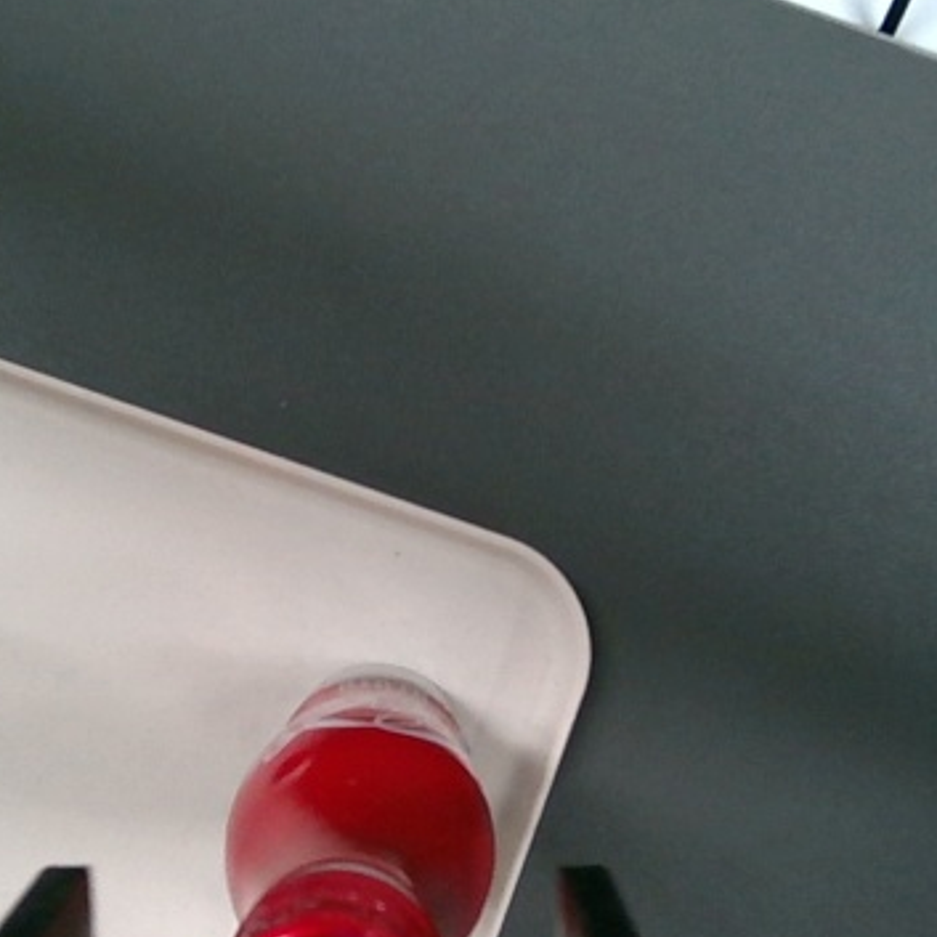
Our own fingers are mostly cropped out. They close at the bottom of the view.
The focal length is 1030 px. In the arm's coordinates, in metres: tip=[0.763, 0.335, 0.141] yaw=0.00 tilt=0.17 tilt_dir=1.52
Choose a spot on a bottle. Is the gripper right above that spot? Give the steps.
Bottle: pixel (359, 824)
Where the gripper would land: (311, 904)
Gap right in the image ~ 0.007 m
Gap up in the image ~ 0.006 m
Image right, in the arm's axes = (cos(yaw), sin(yaw)) = (cos(0.00), sin(0.00)) = (1.000, 0.000)
Image up, in the arm's axes = (-sin(yaw), cos(yaw)) = (0.000, 1.000)
Move = gap right * image right + gap up * image up = 0.007 * (1.000, 0.000) + 0.006 * (0.000, 1.000) = (0.007, 0.006) m
Goal = tip + move = (0.763, 0.335) + (0.007, 0.006) = (0.770, 0.341) m
Length of the move = sqrt(0.007**2 + 0.006**2) = 0.009 m
Lined up (within 0.02 m)? 0.009 < 0.02, so yes
